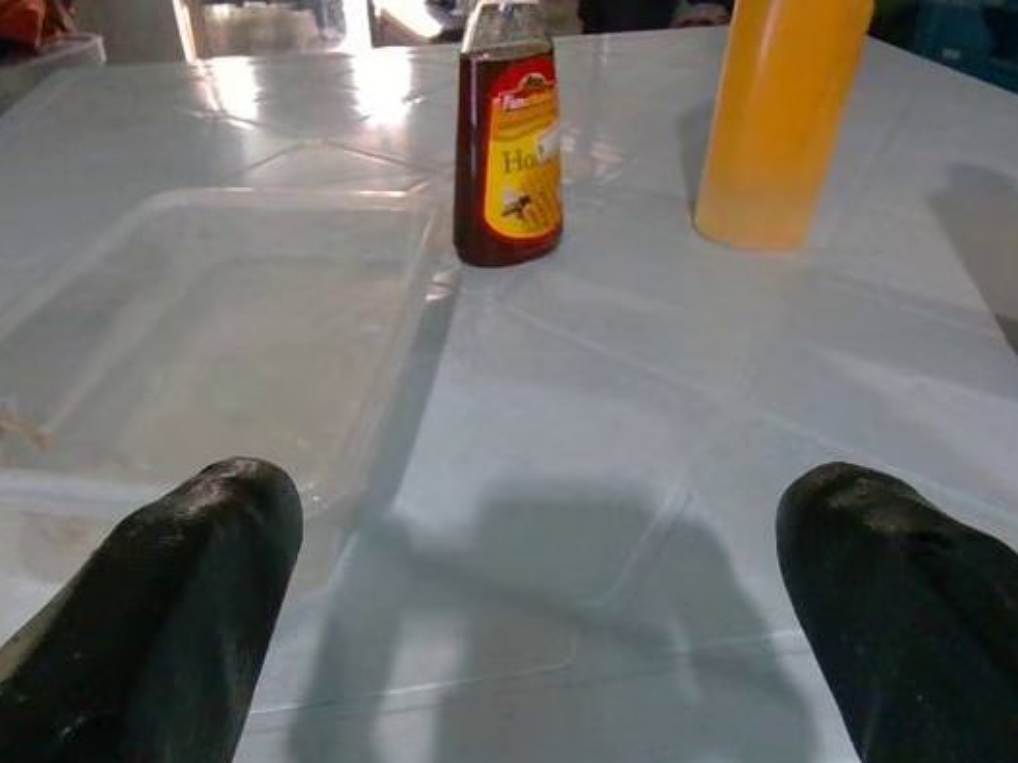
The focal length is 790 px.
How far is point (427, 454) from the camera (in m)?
0.25
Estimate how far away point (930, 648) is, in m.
0.07
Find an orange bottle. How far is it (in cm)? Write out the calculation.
Position in the image: (794, 49)
Edges: (718, 102), (838, 132)
Apparent size = sqrt((838 - 718)**2 + (132 - 102)**2) = 124 px
Physical size ~ 5.5 cm
Depth = focal length * physical size / apparent size = 790 * 5.5 / 124 = 35.0 cm
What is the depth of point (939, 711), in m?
0.07
